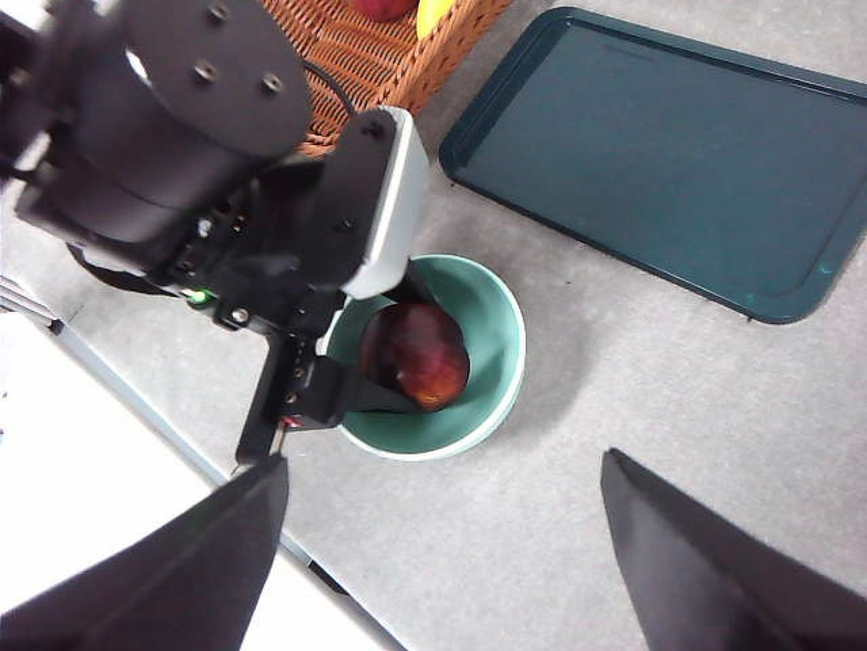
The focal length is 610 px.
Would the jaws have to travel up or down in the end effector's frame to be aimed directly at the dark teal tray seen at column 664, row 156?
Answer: up
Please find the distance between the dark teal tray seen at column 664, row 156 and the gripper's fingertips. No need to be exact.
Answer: approx. 33 centimetres
